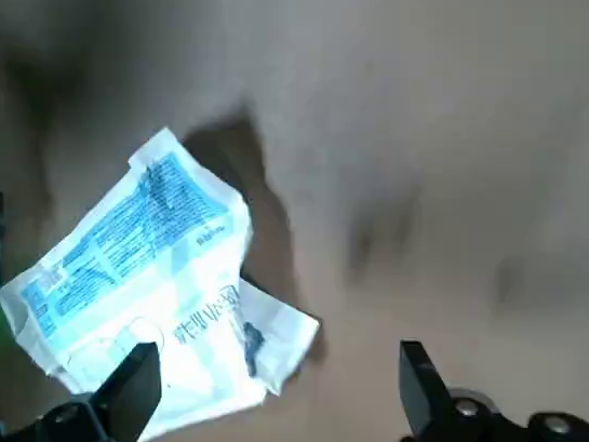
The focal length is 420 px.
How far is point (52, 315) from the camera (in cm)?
27.1
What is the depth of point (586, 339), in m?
0.162
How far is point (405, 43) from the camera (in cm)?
15.3
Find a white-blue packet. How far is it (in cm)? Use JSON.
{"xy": [144, 285], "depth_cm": 22.3}
